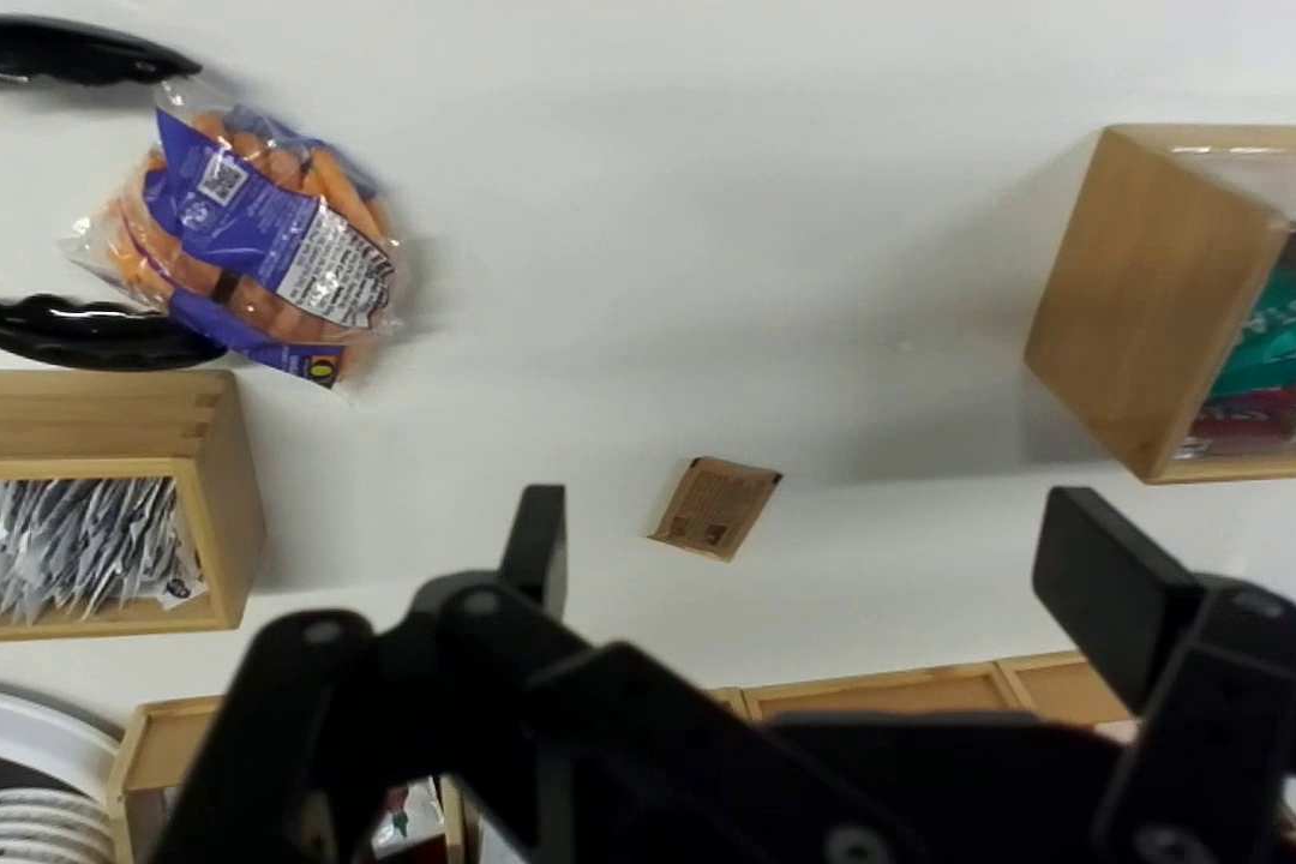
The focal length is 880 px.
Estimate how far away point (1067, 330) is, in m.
0.38
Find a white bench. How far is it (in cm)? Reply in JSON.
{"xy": [628, 155], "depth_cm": 33.1}
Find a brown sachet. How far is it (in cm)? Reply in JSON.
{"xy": [715, 509], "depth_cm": 44.2}
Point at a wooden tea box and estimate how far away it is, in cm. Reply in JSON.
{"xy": [1155, 300], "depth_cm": 33.4}
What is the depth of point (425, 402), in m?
0.38
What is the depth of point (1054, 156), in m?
0.36
